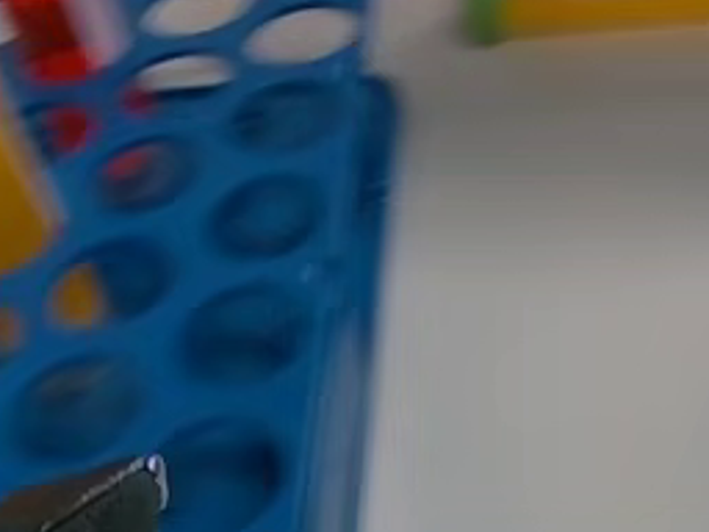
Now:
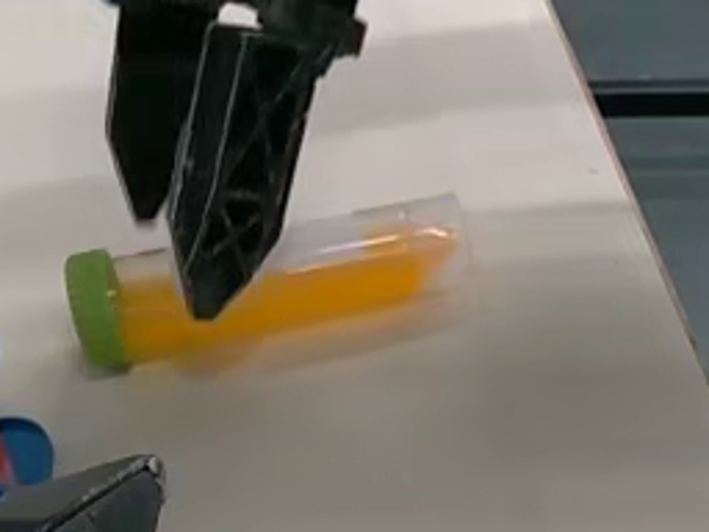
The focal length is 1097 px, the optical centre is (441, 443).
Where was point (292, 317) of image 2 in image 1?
[662, 12]
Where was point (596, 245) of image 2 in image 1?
out of view
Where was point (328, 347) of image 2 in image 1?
[692, 48]
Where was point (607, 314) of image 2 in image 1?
out of view
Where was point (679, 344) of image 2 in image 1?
out of view
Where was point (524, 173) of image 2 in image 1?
out of view
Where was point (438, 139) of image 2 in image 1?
out of view
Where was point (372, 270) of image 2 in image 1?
out of view
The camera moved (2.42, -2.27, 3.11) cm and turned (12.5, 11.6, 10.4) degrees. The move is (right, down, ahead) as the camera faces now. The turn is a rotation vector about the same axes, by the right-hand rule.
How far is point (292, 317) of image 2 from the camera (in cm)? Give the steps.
In image 1: (662, 12)
Lens distortion: small
Without the rotation = (662, 12) rotated by (-12.5, -11.6, -10.4) degrees = (377, 263)
Disparity in x = 377 - 292 = 85 px
Pixels from centre = 377 - 441 = -64 px
Depth = (focal length · move right - pixels from centre · move ahead) / disparity = (1097 · 2.42 - (-64) · 3.11) / 85 = (2654.74 - (-199.04)) / 85 = 2853.78 / 85 = 33.6 cm
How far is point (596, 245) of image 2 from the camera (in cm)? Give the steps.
In image 1: out of view, so can't triangulate
Depth ≈ 36.0 cm
